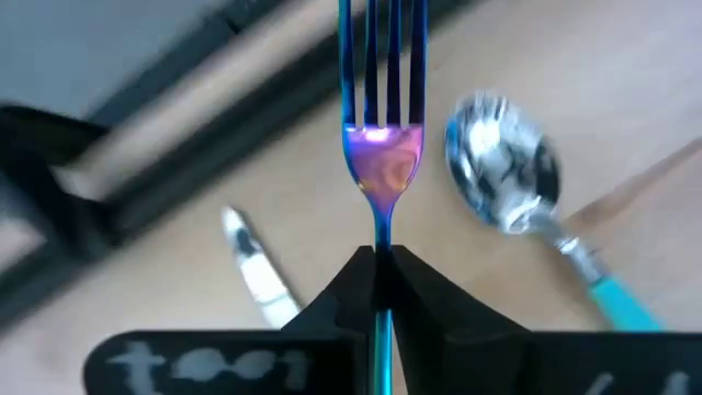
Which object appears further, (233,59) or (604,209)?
(233,59)

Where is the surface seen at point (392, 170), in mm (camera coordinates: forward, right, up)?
(97, 11, 8)

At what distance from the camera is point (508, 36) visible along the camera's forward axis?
0.147 meters

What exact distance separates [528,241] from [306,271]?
0.094 meters

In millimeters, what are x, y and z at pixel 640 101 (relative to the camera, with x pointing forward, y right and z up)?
(140, 114, 40)

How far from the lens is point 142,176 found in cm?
15.2

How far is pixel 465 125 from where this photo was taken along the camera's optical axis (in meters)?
0.132

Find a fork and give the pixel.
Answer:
(382, 131)

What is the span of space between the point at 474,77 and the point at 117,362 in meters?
0.152

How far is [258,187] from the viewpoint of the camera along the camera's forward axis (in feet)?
0.526

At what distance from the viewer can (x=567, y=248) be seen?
139 mm

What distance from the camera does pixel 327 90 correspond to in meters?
0.149

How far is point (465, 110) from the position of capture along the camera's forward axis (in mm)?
133

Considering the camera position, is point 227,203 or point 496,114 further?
point 227,203

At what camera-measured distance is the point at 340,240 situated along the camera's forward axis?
155 mm

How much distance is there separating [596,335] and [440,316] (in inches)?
1.20

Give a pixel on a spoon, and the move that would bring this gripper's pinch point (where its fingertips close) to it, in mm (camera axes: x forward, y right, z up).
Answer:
(504, 175), offset (22, 46, 29)

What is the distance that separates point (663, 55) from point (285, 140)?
15.7 cm

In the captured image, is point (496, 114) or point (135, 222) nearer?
point (496, 114)

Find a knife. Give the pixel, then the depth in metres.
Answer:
(255, 269), 0.159 metres
